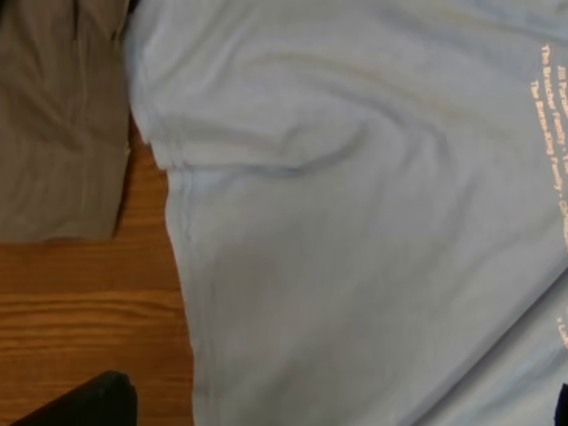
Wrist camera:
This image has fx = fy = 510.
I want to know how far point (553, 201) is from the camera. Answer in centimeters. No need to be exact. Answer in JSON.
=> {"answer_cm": 30}
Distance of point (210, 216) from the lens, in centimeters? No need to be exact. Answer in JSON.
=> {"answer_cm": 33}
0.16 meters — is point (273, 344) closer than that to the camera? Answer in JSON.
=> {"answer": false}
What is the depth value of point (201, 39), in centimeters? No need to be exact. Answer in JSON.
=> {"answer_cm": 33}
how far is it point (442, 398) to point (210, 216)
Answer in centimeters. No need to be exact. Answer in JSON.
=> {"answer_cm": 18}
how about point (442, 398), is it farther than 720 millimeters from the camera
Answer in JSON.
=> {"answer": false}
